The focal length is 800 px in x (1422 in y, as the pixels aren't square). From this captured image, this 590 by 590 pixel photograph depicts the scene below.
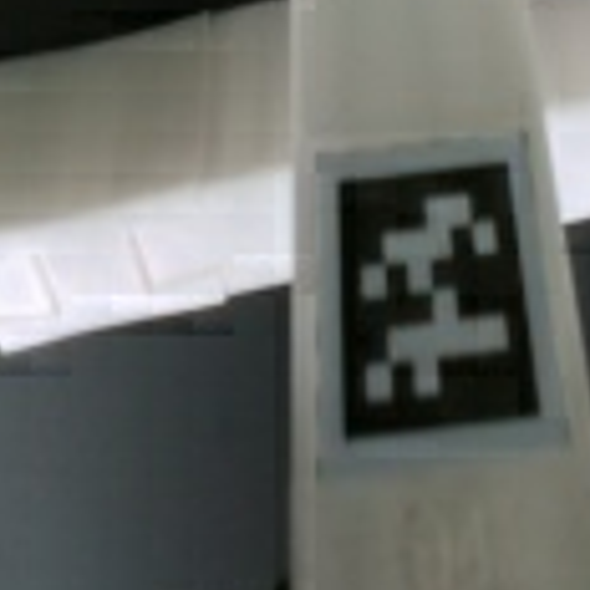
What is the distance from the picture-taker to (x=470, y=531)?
2.83 inches

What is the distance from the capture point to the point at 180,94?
17.5 centimetres

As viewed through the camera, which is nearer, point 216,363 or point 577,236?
point 577,236

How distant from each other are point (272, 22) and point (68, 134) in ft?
0.15

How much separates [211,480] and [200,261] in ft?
0.33

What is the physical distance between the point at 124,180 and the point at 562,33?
0.296 ft

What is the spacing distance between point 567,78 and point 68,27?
0.11 m

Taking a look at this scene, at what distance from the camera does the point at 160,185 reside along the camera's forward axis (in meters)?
0.17

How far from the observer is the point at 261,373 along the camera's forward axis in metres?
0.24

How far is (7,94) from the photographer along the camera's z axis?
18.5cm

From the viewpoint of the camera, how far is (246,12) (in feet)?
0.59

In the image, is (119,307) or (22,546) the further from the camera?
(22,546)

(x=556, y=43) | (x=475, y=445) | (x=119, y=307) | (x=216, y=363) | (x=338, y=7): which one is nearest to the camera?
(x=475, y=445)

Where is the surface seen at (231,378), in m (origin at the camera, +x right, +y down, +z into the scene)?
(-0.018, 0.014, 0.242)

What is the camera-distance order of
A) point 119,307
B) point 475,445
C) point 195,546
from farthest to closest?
point 195,546, point 119,307, point 475,445

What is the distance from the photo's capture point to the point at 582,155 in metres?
0.16

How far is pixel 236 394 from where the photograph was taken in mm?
246

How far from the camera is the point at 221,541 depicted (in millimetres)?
284

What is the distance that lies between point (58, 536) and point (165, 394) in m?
0.06

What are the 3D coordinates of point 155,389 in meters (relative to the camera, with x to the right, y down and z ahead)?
(-0.041, 0.015, 0.245)

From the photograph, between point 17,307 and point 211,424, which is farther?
point 211,424

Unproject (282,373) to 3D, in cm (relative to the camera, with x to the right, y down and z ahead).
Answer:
(-0.4, 1.3, 24.1)

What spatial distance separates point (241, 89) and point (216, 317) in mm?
66
